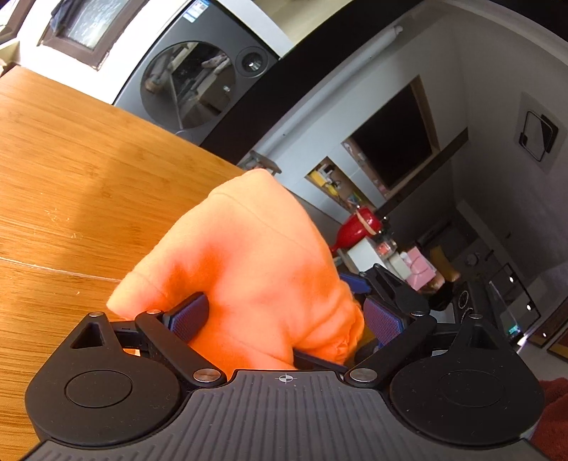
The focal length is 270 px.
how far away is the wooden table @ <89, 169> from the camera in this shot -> About 18 cm
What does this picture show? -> A black gripper is at a bunched-up orange cloth on a wooden surface in a room with a grey front-loading machine.
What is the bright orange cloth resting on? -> A wooden surface
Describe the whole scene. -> A tilted wide-angle view shows a bright orange piece of cloth bunched up on a wooden surface, with the black gripper in front of it. Behind it are a dark grey front-loading machine with a round door, a red kettle-like object and other clutter. The room has pale walls, with a window in the upper left.
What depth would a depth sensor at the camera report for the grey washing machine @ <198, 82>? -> About 122 cm
